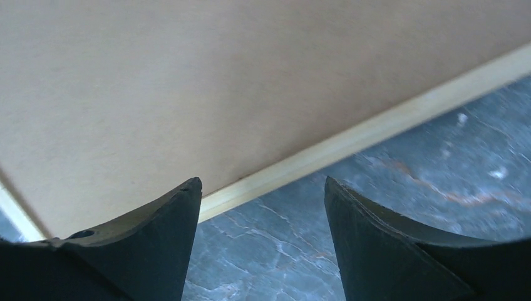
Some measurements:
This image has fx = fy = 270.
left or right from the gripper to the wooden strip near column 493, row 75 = right
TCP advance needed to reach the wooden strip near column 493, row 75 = 0.059 m
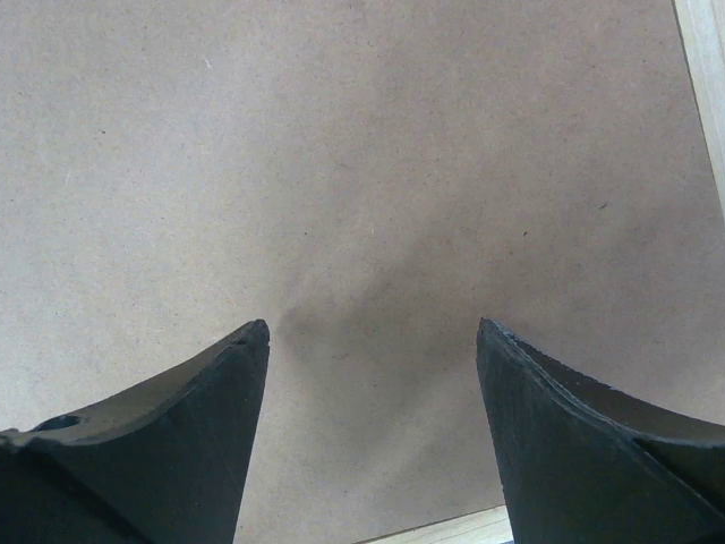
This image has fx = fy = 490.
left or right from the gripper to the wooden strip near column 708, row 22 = right
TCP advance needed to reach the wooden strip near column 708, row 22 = 0.063 m
